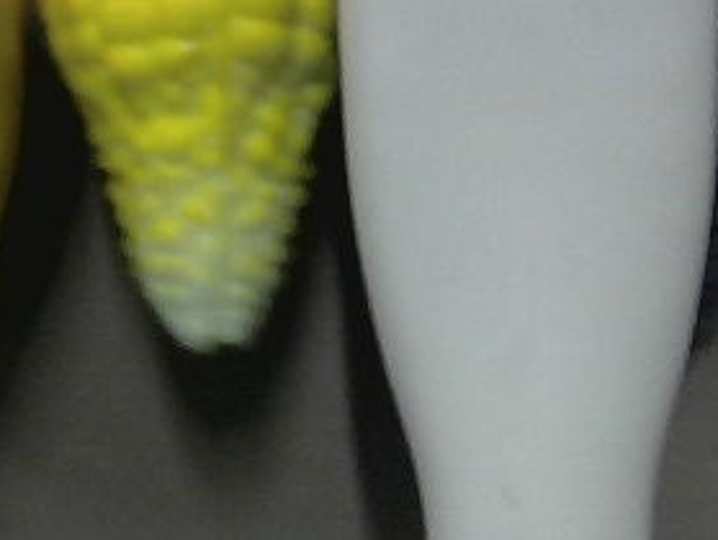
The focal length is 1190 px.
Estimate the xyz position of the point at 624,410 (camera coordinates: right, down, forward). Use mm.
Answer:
(27, 14, 118)

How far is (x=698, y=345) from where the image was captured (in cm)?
17.1

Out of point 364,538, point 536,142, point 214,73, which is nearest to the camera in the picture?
point 536,142

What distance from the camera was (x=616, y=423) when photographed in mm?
118

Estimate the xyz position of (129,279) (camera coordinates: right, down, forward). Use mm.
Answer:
(-36, 1, 189)

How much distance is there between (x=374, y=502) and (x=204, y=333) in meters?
0.046

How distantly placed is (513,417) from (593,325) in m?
0.012

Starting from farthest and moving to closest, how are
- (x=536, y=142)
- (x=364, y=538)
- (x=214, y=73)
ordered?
1. (x=364, y=538)
2. (x=214, y=73)
3. (x=536, y=142)

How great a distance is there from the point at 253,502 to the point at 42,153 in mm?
64

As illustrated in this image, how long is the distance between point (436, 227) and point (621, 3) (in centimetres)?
2.8

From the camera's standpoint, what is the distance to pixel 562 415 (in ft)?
0.385

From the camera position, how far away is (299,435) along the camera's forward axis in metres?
0.186

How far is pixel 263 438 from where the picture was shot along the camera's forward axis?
18.7 centimetres

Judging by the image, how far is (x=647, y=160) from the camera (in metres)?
0.116

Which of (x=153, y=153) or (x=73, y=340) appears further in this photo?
(x=73, y=340)

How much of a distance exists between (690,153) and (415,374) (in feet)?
0.117

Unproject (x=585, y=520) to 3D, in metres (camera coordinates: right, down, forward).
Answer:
(0.023, 0.025, 0.118)

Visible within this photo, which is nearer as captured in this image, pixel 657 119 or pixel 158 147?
pixel 657 119

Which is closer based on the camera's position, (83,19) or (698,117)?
(698,117)

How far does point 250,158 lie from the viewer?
0.485 feet

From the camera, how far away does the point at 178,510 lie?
192 millimetres

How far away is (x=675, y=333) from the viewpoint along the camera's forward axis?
0.120 metres
